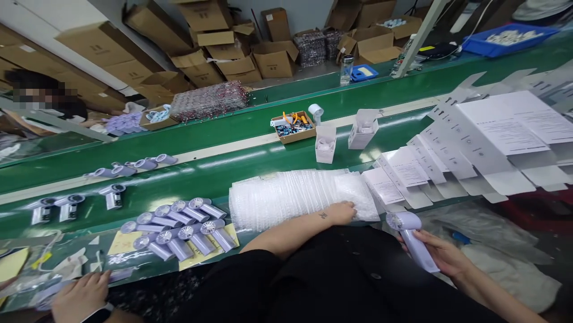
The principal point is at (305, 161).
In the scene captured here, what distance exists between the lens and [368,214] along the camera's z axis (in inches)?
19.25

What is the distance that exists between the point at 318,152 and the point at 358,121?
21.7cm

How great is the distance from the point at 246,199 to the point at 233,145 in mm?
439

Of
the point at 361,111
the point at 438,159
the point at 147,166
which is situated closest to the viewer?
the point at 438,159

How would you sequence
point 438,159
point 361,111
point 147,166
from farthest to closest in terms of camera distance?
point 147,166
point 361,111
point 438,159

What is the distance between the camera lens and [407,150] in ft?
1.619

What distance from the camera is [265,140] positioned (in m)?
0.765

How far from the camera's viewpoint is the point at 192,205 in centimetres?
56.7

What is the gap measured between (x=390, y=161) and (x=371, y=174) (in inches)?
3.59

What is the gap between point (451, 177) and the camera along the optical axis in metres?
0.424

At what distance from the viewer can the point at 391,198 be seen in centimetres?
49.4

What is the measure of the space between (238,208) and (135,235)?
0.510 metres

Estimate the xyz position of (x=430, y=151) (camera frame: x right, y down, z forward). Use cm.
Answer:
(36.5, -3.7, 41.1)

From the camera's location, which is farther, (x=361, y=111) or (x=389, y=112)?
(x=389, y=112)

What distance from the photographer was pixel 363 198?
52.7cm

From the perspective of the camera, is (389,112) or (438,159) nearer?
(438,159)

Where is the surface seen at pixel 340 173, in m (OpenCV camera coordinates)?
(0.151, 0.068, 0.605)

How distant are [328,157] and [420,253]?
0.434m

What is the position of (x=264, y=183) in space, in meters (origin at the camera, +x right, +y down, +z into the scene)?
(-0.166, 0.119, 0.569)

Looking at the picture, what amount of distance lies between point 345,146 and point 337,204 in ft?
1.418

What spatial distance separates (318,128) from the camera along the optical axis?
0.519 meters

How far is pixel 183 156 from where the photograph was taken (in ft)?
2.634
